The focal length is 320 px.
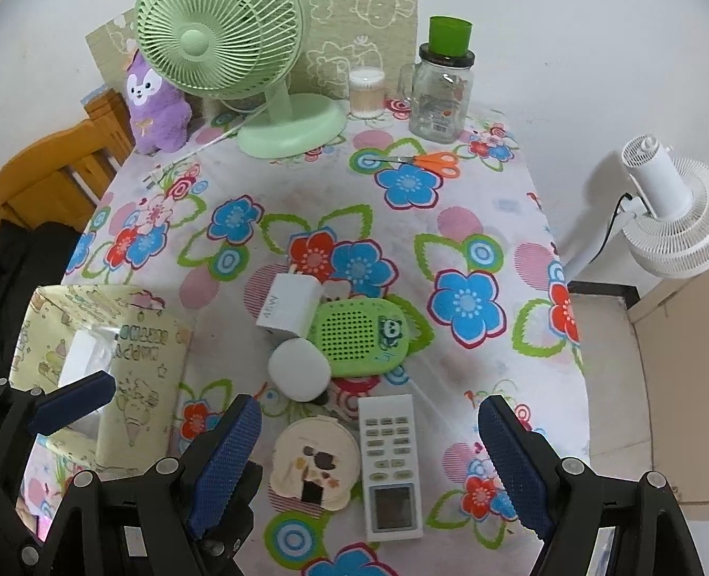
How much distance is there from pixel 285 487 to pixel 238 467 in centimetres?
17.6

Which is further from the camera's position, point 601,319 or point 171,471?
point 601,319

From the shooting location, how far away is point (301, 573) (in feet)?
0.629

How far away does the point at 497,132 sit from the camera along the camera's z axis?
0.447m

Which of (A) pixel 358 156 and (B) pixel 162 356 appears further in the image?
(A) pixel 358 156

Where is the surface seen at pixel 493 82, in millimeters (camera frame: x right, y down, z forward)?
(238, -372, 451)

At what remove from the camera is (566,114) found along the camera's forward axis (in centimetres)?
46.8

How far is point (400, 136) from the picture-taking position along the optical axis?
17.34 inches

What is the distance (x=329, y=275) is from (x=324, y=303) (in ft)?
0.121

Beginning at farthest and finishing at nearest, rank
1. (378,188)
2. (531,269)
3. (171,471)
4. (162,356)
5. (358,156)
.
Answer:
(358,156) → (378,188) → (531,269) → (162,356) → (171,471)

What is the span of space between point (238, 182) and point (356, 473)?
1.257 feet

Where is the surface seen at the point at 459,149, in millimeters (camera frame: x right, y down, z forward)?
(150, -203, 423)

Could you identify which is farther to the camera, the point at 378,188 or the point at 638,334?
the point at 638,334

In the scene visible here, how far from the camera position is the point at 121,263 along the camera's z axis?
36.4 cm

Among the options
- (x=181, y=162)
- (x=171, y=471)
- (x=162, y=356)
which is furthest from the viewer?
(x=181, y=162)

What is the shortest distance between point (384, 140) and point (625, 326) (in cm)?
127.5

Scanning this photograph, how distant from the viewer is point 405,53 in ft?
1.405

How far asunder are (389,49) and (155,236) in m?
0.456

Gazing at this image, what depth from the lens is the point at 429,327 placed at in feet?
0.960

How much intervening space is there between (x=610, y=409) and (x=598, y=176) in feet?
2.789

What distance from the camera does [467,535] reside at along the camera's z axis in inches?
7.87

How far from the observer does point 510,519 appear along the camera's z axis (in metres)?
0.202

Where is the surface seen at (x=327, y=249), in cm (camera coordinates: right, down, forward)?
(-2.8, -4.1, 34.5)
